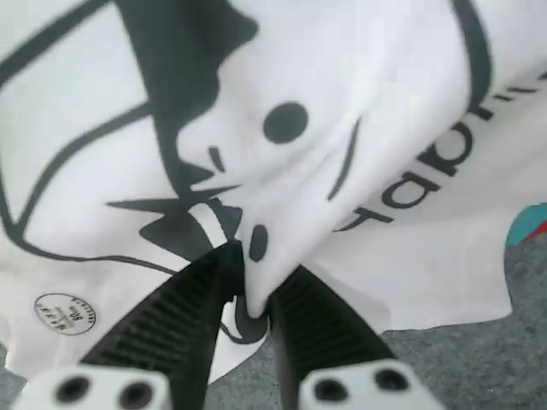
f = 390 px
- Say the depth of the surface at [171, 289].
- 10.2 cm
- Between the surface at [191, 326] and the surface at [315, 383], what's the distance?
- 3.3 cm
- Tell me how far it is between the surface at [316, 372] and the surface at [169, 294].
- 4.4 cm
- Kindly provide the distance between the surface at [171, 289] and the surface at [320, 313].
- 3.9 cm
